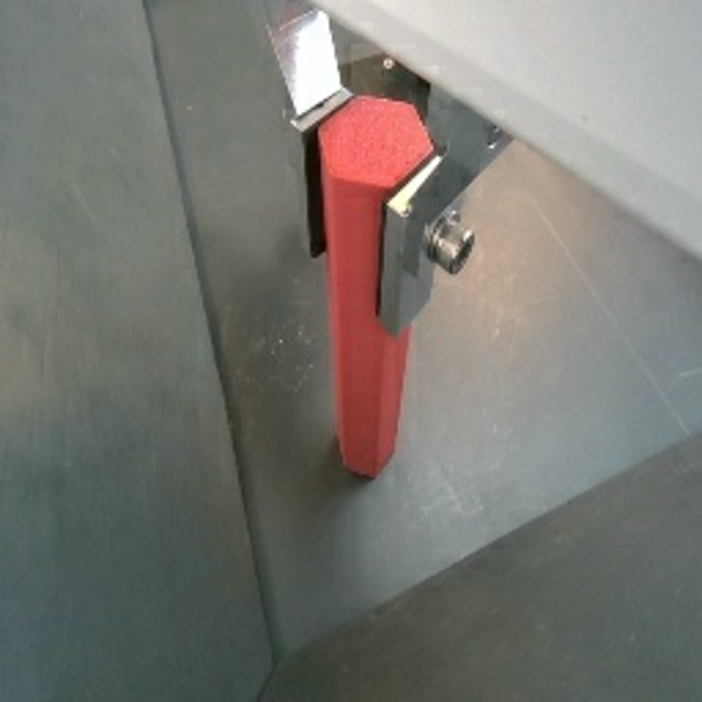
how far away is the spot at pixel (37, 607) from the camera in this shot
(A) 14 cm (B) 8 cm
(A) 14 cm
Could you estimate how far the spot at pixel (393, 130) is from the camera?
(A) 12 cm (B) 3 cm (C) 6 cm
(A) 12 cm
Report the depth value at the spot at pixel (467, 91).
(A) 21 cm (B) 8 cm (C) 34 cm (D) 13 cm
(B) 8 cm
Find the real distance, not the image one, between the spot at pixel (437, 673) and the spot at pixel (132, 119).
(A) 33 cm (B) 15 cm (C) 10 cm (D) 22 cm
(A) 33 cm
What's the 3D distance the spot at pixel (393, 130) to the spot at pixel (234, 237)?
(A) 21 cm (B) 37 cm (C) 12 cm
(A) 21 cm
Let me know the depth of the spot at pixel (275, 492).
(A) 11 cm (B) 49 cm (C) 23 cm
(C) 23 cm
